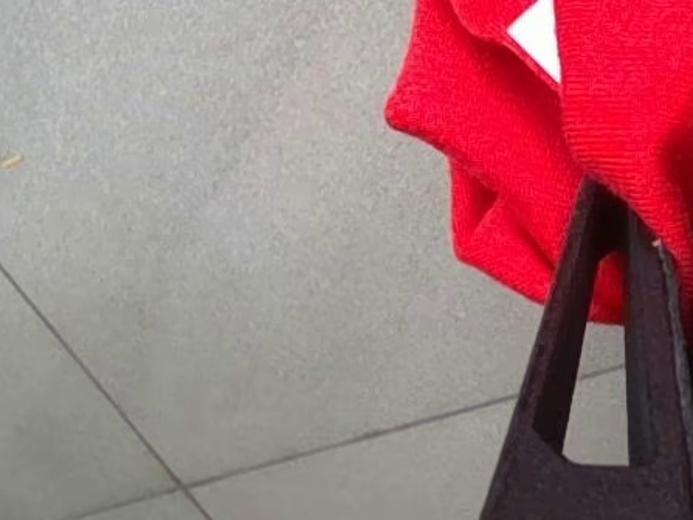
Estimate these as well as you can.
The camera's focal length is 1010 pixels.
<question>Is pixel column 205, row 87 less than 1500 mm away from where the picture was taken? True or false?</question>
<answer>true</answer>
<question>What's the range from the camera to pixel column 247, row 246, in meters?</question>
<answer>about 0.683 m</answer>
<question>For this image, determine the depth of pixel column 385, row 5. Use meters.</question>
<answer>about 0.559 m</answer>
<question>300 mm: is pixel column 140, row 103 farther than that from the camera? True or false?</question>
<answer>true</answer>
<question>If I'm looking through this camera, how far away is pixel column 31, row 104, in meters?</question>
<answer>about 0.667 m</answer>
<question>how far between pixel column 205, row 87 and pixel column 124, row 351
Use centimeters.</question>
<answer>about 23.2 cm</answer>
